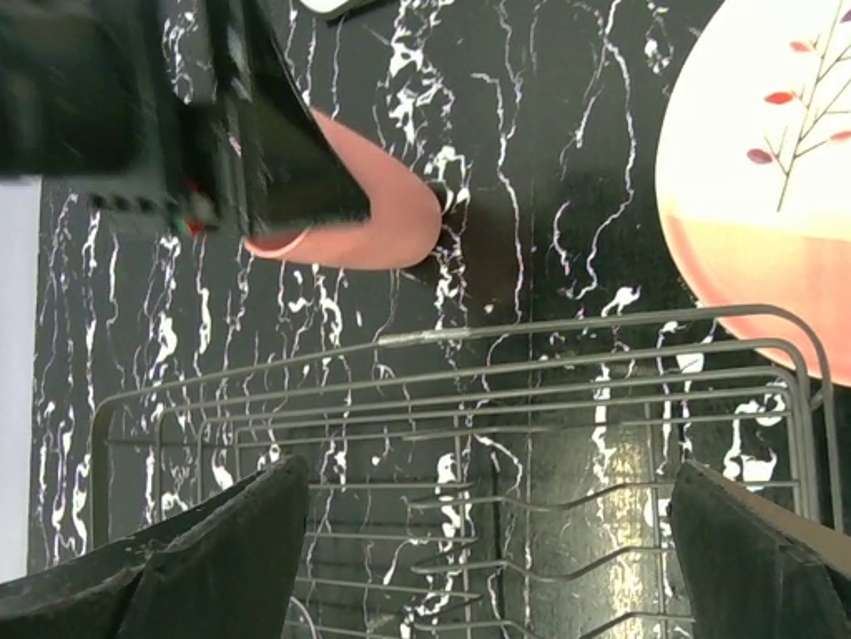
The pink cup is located 246 millimeters from the end effector's fingertips.
